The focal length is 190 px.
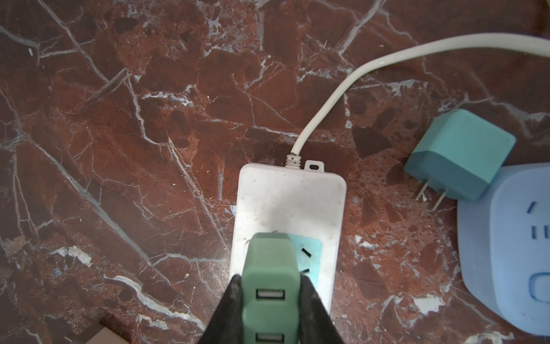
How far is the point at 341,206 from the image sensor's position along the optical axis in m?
0.14

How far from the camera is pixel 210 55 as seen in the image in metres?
0.18

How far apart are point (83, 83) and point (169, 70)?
0.326 ft

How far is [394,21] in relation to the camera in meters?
0.15

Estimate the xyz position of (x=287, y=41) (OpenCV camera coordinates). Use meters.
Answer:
(0.017, -0.106, 0.167)

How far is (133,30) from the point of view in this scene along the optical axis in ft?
0.63

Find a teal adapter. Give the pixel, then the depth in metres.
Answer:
(460, 155), 0.126 metres

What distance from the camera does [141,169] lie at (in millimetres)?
195

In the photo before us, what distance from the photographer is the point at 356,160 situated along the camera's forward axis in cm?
16.1

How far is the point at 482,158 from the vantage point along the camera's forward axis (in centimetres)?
12.4

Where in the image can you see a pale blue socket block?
(512, 238)

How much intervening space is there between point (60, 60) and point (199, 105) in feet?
0.55

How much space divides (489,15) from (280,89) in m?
0.16

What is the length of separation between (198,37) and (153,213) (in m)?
0.16

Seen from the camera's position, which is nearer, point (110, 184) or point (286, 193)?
point (286, 193)

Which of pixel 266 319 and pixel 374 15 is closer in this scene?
pixel 266 319

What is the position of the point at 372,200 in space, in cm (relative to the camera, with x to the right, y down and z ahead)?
(8.6, 2.1, 16.0)

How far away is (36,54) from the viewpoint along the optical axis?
21.2 centimetres

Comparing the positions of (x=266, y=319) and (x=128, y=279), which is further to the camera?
(x=128, y=279)
